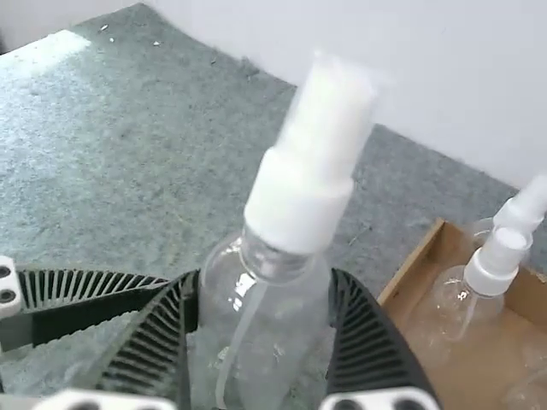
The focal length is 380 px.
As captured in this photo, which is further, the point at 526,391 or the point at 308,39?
the point at 308,39

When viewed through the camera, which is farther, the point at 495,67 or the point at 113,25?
the point at 113,25

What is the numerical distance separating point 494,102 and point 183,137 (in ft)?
1.034

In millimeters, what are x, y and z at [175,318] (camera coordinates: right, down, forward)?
(-29, 31, 105)

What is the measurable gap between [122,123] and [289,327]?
14.69 inches

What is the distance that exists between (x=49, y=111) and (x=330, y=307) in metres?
0.435

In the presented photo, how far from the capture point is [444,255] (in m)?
0.357

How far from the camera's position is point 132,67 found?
48.2 cm

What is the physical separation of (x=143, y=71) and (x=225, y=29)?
125 mm

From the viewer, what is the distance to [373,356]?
0.291ft

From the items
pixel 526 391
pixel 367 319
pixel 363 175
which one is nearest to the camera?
pixel 367 319

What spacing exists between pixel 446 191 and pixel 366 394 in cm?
36.4

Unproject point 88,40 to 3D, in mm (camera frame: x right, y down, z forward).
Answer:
(-257, -221, 516)

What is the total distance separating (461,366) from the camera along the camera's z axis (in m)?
0.308

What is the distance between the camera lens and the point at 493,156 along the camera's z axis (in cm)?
40.6

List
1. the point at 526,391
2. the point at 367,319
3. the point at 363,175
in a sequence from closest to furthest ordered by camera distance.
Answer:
the point at 367,319, the point at 526,391, the point at 363,175

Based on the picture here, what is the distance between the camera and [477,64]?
365mm

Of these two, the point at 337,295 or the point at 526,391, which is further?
the point at 526,391

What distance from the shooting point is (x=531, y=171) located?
0.396 metres

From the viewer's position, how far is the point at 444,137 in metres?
0.424

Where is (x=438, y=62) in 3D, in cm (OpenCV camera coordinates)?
(15.6, -14.2, 38.3)

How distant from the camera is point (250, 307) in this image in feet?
0.367

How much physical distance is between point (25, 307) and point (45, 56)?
46.6 cm
